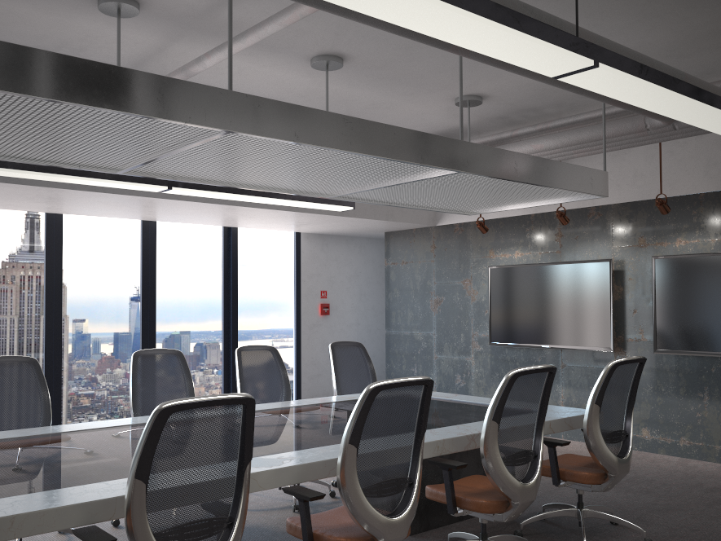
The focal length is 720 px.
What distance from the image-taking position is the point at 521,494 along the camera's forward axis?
12.2ft

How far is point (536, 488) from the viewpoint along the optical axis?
3809 millimetres

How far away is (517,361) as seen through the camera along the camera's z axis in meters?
8.49

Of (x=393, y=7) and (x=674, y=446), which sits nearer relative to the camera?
(x=393, y=7)

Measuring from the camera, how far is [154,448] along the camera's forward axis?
7.97 ft

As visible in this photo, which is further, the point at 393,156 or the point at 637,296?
the point at 637,296

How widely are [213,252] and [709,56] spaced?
6.27m

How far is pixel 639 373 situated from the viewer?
4.50 m

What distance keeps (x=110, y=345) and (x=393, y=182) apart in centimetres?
514

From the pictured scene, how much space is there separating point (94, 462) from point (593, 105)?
548 centimetres

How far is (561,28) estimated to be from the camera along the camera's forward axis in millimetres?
3640

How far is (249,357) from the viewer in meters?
5.75

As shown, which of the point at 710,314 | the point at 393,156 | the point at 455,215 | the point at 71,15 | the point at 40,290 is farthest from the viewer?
the point at 455,215

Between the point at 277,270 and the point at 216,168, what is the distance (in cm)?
583

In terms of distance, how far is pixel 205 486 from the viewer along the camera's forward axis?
2.67 meters

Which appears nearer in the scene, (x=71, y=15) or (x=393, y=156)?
(x=393, y=156)

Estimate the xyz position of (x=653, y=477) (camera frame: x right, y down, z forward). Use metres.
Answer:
(2.51, 1.77, 6.20)

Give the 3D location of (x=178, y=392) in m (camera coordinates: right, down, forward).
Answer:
(-1.35, 0.90, 5.33)

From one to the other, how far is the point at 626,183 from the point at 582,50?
4.96 m

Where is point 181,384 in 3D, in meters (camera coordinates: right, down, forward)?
(-1.34, 0.85, 5.36)

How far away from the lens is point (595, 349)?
7593mm

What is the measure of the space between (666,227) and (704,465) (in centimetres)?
228

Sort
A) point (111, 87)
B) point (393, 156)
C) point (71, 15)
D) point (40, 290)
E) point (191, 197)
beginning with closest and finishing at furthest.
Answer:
point (111, 87) → point (393, 156) → point (71, 15) → point (191, 197) → point (40, 290)
